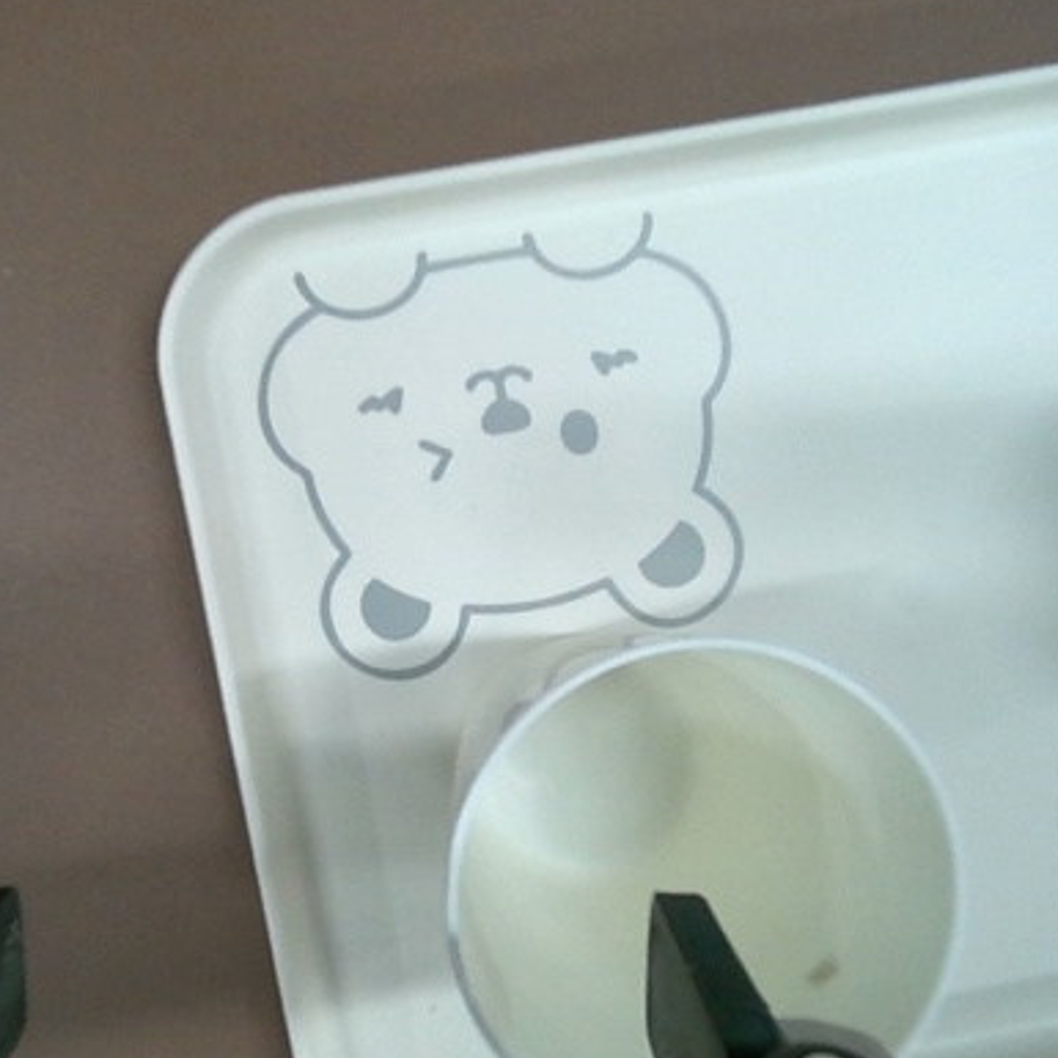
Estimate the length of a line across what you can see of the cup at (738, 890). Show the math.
Actual size ≈ 9.4 cm
Opposite edges: (449, 890), (954, 890)
Apparent size = 954 − 449 = 505 px
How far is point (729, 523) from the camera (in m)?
0.235
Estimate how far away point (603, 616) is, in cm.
23.4
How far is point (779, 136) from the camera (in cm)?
23.0
